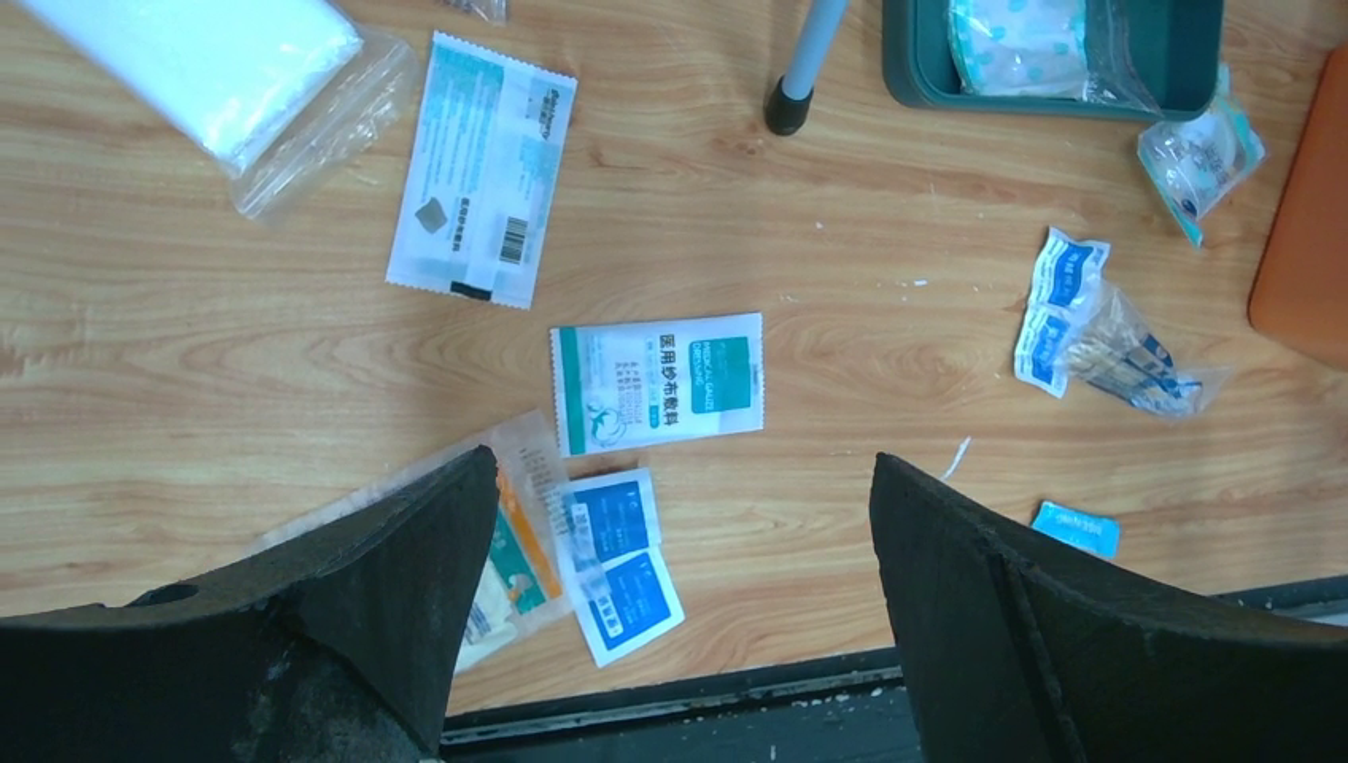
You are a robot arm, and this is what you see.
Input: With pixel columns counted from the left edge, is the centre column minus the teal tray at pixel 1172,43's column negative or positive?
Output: negative
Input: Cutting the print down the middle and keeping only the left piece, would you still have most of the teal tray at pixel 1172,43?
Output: no
